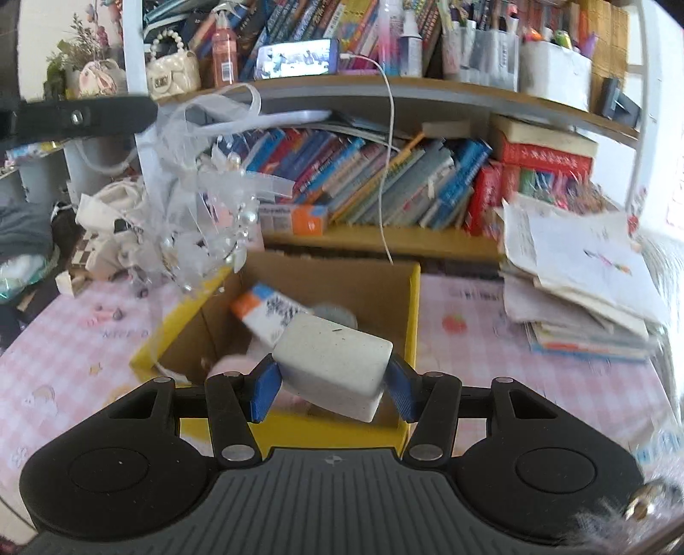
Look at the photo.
### In this picture, how far from the camera is the spot at (510, 159)? I need it in centimetres. Digits only.
49.0

### In this picture, how far from the camera is the spot at (241, 298)? I need it in centimetres. Digits only.
40.0

### In this picture, how far from the camera is the spot at (550, 346)? I need it in centimetres. Digits only.
36.4

